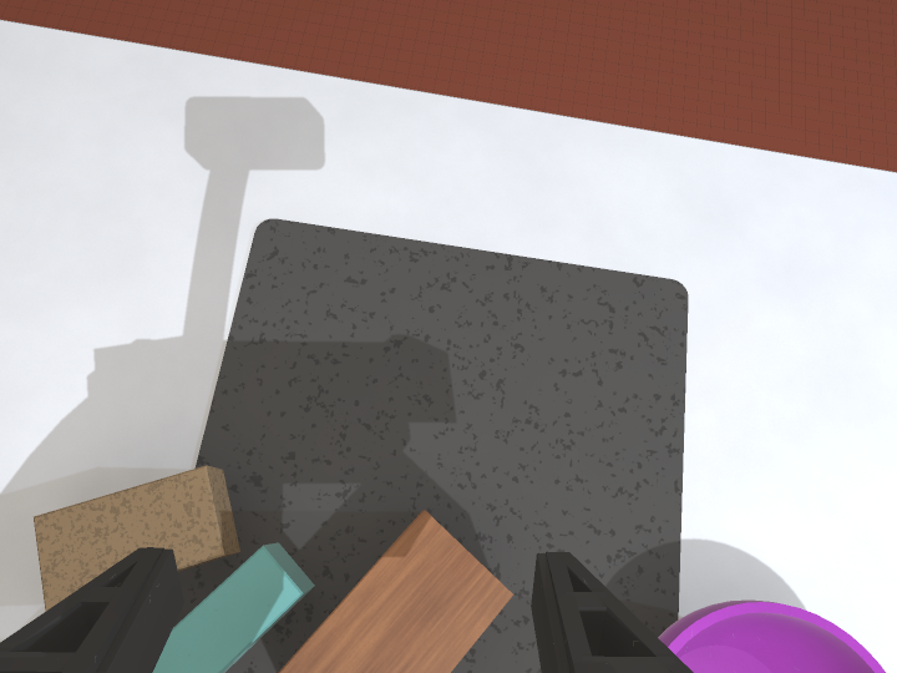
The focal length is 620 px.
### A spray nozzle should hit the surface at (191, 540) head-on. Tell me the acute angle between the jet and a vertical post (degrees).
0 deg

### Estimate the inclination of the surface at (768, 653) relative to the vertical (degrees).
45 deg

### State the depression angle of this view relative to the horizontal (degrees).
73 deg

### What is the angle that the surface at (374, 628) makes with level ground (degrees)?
0 deg

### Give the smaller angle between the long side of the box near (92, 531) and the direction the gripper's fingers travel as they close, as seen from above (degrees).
18 deg

